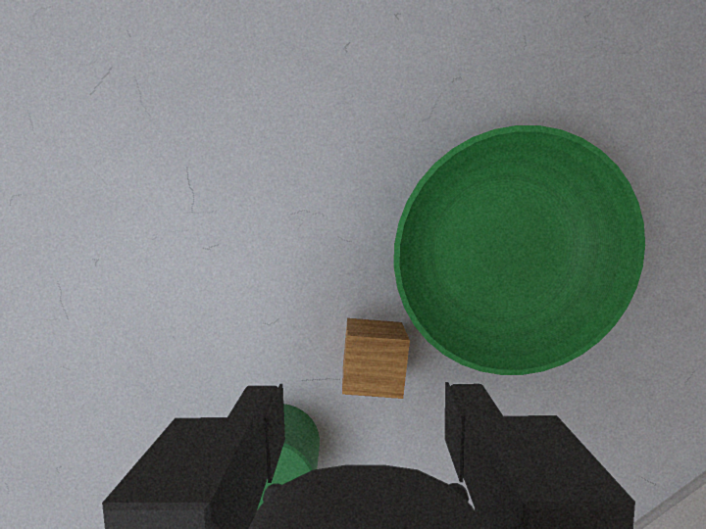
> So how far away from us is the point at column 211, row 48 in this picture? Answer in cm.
About 23.3 centimeters
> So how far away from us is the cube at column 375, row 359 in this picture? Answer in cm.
About 22.8 centimeters
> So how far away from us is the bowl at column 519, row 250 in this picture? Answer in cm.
About 24.9 centimeters
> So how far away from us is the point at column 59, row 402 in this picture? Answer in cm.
About 26.3 centimeters
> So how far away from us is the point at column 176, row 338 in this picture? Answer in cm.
About 25.8 centimeters
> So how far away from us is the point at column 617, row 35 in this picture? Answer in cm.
About 23.5 centimeters
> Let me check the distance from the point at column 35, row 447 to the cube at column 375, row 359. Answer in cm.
About 21.5 centimeters
